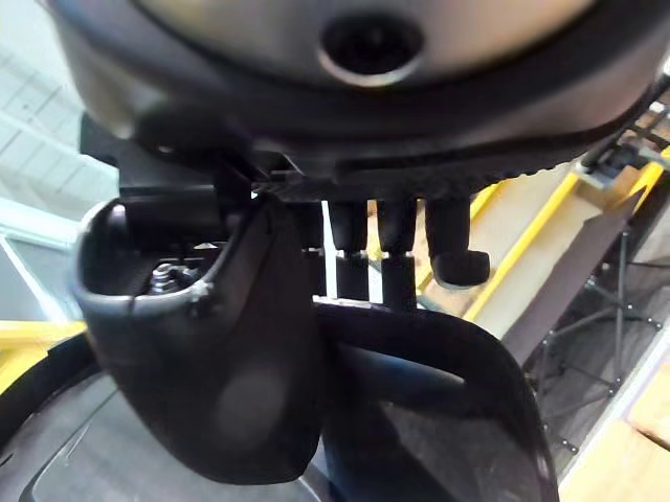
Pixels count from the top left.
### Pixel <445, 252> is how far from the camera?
~12.9 centimeters

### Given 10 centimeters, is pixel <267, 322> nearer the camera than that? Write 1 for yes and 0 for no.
1

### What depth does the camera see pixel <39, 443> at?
~14.0 centimeters

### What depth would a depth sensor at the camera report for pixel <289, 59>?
~4.4 centimeters

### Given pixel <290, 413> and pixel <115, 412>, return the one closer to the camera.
Pixel <290, 413>

